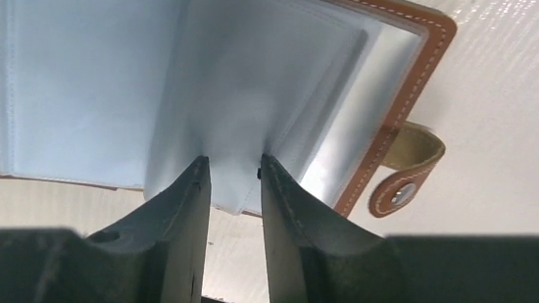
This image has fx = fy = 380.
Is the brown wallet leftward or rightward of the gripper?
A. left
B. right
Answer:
B
